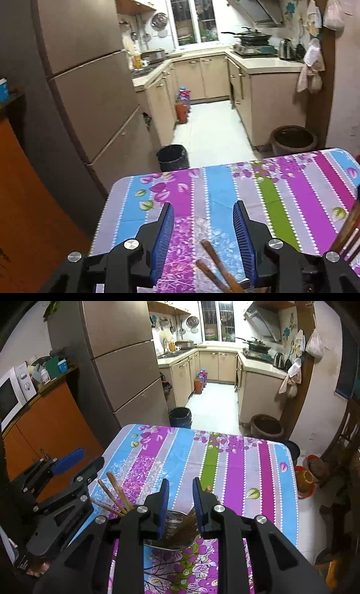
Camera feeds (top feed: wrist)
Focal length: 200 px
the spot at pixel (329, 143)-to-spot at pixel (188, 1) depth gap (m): 1.41
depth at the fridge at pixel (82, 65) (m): 0.65
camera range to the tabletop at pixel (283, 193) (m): 0.43
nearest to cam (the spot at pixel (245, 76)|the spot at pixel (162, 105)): spot at pixel (245, 76)
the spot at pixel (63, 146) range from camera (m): 0.67
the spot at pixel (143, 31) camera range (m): 2.83
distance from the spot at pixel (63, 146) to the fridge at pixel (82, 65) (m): 0.32
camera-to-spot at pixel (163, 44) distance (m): 2.95
